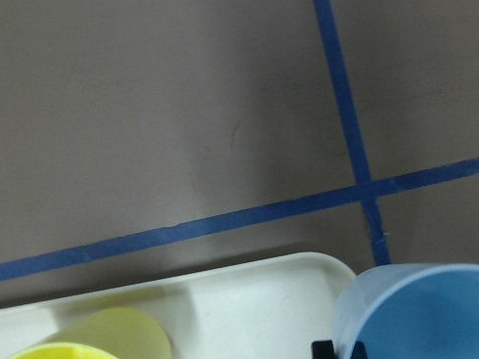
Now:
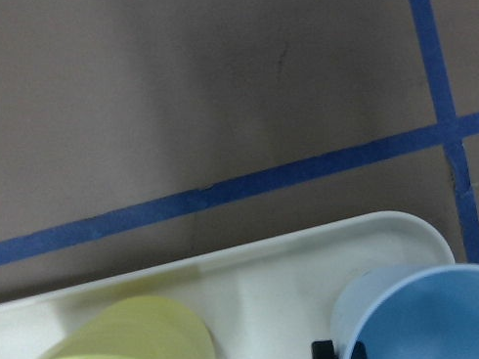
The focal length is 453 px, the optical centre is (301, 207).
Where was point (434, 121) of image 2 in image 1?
[353, 183]
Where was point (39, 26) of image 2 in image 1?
[57, 104]
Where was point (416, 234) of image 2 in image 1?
[336, 270]
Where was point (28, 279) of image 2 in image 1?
[34, 289]
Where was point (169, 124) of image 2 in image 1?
[148, 178]
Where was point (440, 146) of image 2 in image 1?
[358, 202]
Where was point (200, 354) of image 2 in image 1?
[152, 351]
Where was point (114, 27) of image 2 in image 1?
[112, 106]
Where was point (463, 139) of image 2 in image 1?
[377, 198]
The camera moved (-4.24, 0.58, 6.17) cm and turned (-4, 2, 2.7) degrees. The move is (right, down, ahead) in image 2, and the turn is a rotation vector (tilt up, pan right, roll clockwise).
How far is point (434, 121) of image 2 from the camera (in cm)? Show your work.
Same point in image 1: (353, 183)
Lens distortion: small
Corrected for the turn = (353, 183) rotated by (4, -2, -2.7) degrees = (335, 149)
Parallax in x = 335 − 434 = -99 px
Pixels from centre = 335 − 301 = 34 px
Depth = (focal length × move right − pixels from centre × move ahead) ÷ parallax = (453 × (-4.24) − 34 × 6.17) ÷ (-99) = (-1920.72 − 209.78) ÷ (-99) = -2130.5 ÷ (-99) = 21.5 cm
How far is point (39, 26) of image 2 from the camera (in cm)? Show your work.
Same point in image 1: (57, 104)
Lens distortion: small
Corrected for the turn = (57, 104) rotated by (4, -2, -2.7) degrees = (26, 80)
Parallax in y = 80 − 26 = 54 px
Pixels from centre = 80 − 207 = -127 px
Depth = (focal length × move down − pixels from centre × move ahead) ÷ parallax = (453 × 0.58 − (-127) × 6.17) ÷ 54 = (262.74 − (-783.59)) ÷ 54 = 1046.33 ÷ 54 = 19.4 cm
